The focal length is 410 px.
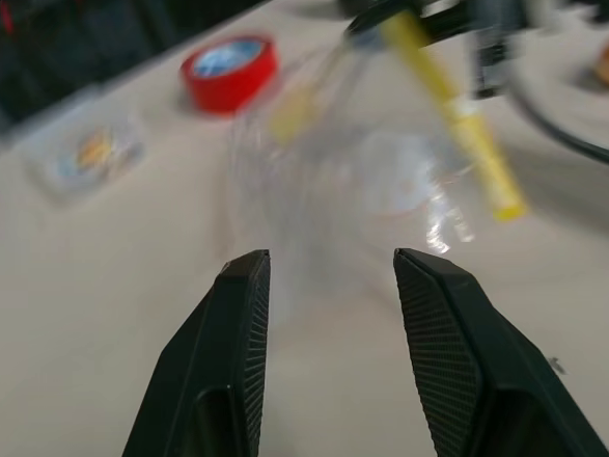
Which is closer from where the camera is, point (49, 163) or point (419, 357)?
point (419, 357)

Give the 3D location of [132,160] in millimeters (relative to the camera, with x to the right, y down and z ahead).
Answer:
(-171, -67, 407)

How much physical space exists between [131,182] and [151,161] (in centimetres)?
3.0

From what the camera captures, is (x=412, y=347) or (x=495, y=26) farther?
(x=495, y=26)

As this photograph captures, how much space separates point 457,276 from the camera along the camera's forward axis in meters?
0.08

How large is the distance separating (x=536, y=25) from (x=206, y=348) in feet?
0.73

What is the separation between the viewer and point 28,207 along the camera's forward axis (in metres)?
0.39

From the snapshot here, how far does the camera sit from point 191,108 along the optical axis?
1.498 feet

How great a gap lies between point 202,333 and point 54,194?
40.6cm

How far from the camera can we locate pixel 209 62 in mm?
436

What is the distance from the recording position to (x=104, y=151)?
1.322 feet

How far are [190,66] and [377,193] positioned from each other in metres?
0.26

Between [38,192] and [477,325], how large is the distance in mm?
453

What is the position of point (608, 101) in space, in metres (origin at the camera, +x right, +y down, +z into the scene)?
(0.230, -0.097, 0.316)

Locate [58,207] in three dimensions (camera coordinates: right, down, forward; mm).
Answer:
(-232, -20, 382)

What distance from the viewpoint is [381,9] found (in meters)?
0.22

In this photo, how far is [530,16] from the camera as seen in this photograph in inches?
7.82

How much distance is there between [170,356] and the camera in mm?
64

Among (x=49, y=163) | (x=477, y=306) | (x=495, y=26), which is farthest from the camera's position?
(x=49, y=163)

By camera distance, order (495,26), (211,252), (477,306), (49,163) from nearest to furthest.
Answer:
(477,306), (495,26), (211,252), (49,163)

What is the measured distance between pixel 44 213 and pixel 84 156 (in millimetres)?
68

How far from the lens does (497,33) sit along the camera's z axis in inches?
7.81
